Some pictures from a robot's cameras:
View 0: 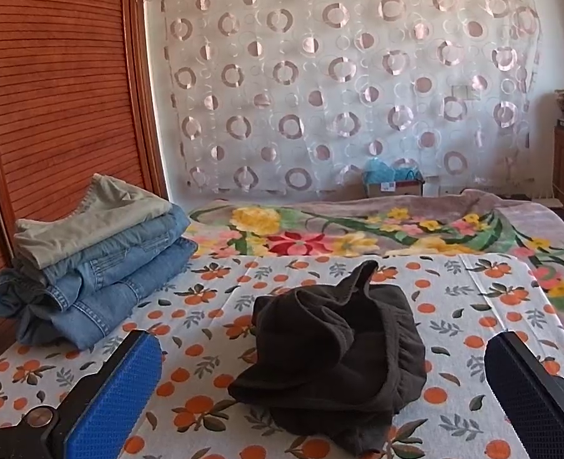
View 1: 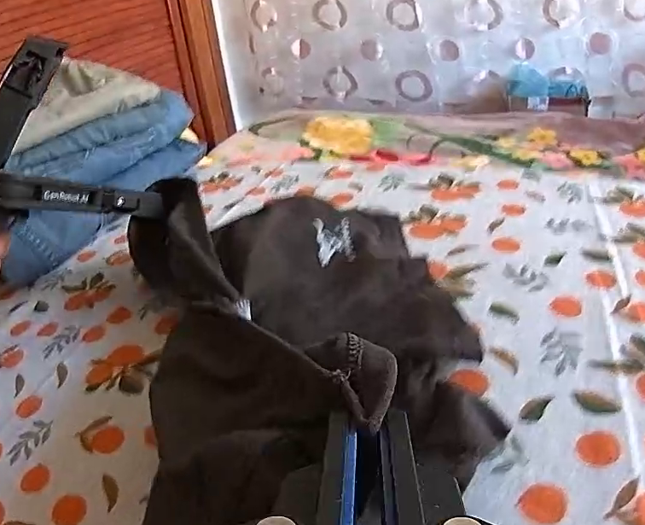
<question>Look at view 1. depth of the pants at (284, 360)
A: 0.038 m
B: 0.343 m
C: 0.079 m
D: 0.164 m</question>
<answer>D: 0.164 m</answer>
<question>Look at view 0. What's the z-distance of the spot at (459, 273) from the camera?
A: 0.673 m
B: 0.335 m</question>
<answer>B: 0.335 m</answer>
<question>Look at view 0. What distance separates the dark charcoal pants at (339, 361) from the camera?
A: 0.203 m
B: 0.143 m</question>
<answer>A: 0.203 m</answer>
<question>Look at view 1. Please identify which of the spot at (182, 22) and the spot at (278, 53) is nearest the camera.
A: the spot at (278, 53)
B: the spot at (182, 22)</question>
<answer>B: the spot at (182, 22)</answer>
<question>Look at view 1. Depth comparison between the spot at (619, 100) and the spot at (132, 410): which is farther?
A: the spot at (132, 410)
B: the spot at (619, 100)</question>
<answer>B: the spot at (619, 100)</answer>
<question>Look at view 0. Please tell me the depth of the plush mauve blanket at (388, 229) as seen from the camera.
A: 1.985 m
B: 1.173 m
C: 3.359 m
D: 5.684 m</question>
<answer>B: 1.173 m</answer>
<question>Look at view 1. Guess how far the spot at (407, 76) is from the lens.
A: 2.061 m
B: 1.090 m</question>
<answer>A: 2.061 m</answer>
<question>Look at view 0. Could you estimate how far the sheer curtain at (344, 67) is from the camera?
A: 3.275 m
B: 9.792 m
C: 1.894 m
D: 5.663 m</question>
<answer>C: 1.894 m</answer>
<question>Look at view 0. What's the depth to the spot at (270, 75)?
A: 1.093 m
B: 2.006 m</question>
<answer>B: 2.006 m</answer>
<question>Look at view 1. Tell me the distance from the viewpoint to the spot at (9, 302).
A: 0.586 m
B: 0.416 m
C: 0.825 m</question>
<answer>B: 0.416 m</answer>
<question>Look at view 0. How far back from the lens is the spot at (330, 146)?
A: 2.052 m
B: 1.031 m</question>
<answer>A: 2.052 m</answer>
